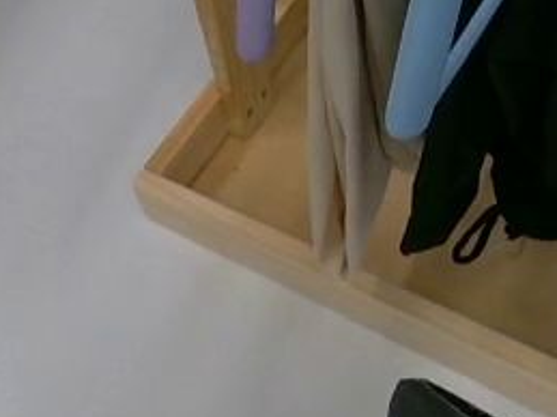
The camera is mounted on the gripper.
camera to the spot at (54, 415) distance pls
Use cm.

58.7

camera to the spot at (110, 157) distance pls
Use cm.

71.0

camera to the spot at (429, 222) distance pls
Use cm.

38.2

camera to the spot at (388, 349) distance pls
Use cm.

58.7

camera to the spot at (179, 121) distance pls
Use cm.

65.4

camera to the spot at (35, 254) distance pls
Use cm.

66.6

